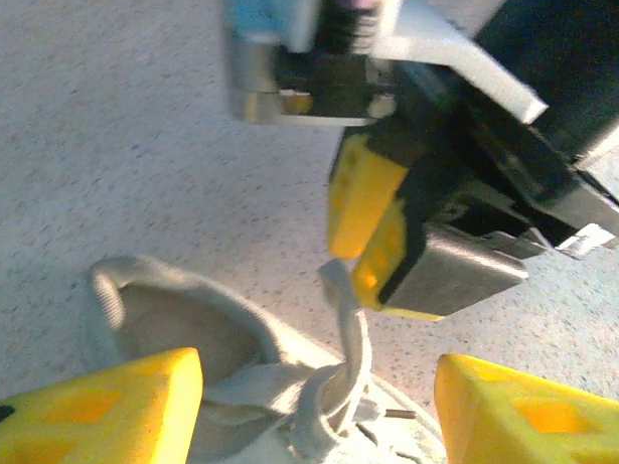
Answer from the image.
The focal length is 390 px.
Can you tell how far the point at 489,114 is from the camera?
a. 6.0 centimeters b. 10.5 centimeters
b
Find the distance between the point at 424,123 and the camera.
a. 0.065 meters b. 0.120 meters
b
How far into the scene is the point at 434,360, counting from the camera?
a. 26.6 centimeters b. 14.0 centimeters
a
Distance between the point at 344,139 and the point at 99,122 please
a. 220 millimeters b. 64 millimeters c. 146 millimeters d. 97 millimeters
a
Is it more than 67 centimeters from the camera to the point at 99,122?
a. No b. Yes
a
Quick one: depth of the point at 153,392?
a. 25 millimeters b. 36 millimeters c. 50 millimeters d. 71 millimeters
d
